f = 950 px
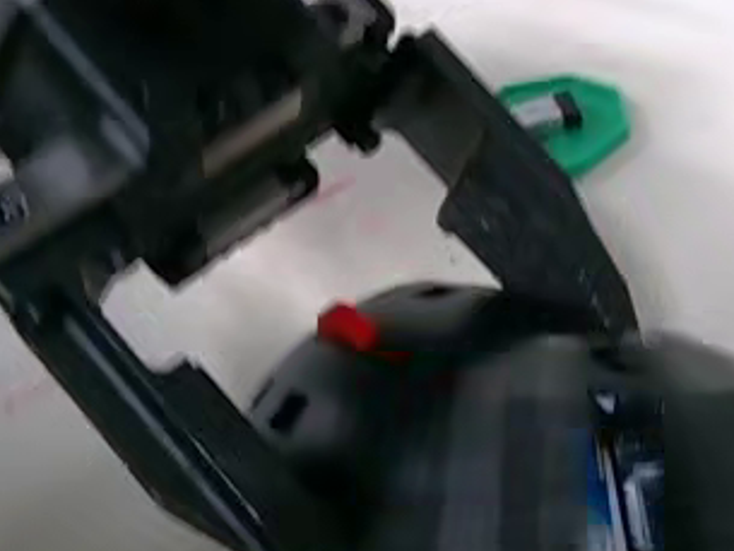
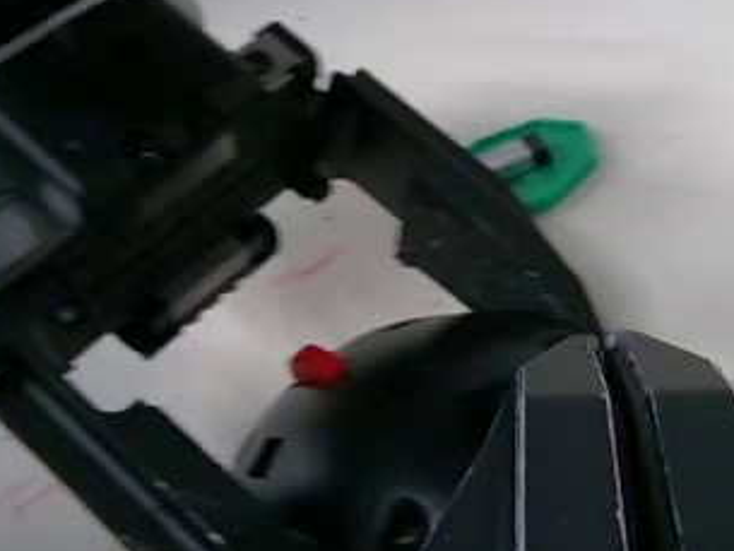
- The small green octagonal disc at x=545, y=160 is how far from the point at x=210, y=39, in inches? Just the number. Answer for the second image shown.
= 4.3
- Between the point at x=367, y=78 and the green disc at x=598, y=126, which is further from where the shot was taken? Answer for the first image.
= green disc at x=598, y=126
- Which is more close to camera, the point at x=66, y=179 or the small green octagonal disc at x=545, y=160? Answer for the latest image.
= point at x=66, y=179
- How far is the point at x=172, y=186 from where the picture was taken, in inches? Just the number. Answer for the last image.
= 6.2
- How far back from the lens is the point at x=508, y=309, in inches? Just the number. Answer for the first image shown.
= 6.5
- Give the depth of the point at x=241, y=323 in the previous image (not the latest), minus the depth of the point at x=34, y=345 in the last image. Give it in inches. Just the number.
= 3.0
